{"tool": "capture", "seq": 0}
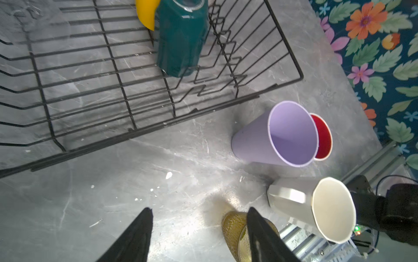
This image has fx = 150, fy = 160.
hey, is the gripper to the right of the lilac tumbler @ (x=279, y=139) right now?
Nope
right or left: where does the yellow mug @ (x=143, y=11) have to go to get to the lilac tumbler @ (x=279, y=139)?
Right
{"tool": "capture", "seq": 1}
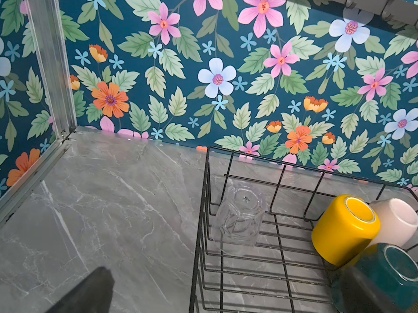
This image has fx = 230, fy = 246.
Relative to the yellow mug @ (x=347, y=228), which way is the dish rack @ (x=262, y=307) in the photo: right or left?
Left
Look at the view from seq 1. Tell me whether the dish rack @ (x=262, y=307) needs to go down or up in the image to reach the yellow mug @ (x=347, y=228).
Up
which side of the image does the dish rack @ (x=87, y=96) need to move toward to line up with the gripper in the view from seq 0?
Right
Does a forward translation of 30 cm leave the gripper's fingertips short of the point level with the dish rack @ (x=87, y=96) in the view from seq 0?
Nope
